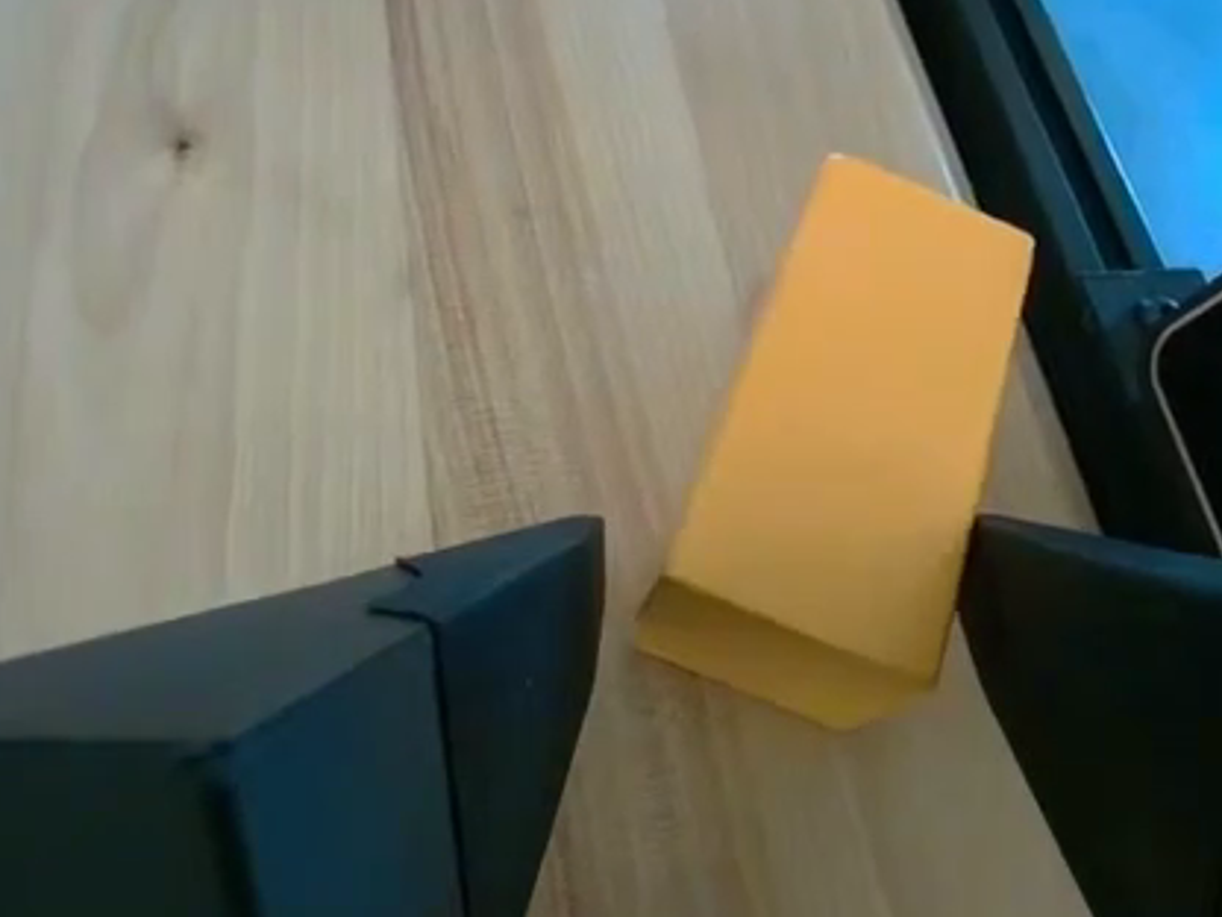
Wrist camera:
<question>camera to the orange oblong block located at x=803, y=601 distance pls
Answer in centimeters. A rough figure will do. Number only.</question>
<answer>11</answer>
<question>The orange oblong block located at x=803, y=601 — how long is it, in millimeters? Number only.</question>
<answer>73</answer>
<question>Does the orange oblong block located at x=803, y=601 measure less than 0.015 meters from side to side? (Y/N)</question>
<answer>N.</answer>
